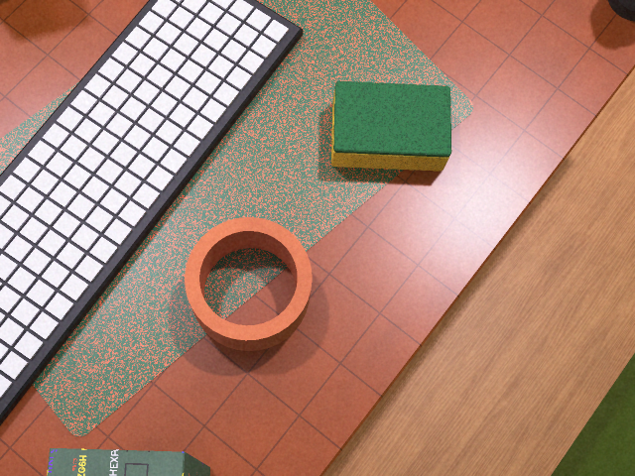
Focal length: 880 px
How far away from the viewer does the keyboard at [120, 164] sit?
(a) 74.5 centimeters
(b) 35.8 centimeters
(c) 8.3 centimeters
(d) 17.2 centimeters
a
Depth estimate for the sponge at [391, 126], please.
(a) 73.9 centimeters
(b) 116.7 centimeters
a
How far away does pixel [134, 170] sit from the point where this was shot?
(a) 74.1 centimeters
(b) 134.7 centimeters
a
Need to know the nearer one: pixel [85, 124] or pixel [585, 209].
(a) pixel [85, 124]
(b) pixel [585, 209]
a
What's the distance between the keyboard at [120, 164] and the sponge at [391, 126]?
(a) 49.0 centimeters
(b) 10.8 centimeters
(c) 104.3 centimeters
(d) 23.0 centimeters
d
